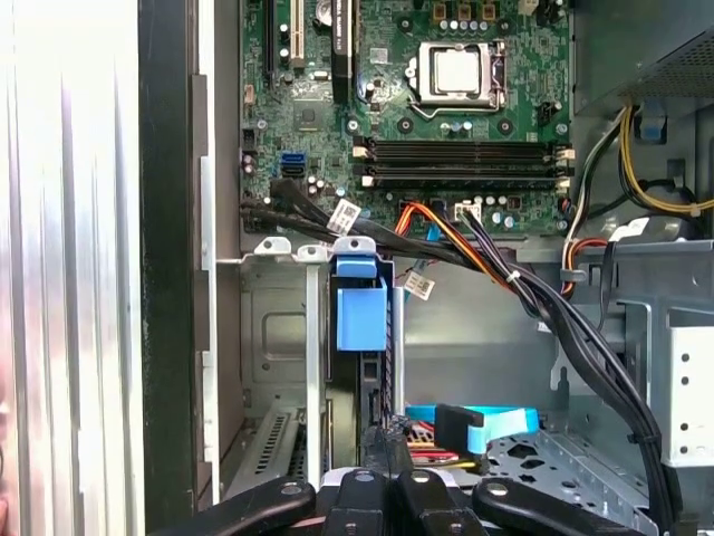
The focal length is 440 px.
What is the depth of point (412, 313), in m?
0.347
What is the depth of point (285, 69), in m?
0.321
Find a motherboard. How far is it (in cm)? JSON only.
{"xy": [385, 105], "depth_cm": 32.5}
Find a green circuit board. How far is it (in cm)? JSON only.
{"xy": [537, 49], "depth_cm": 33.0}
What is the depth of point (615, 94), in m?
0.300
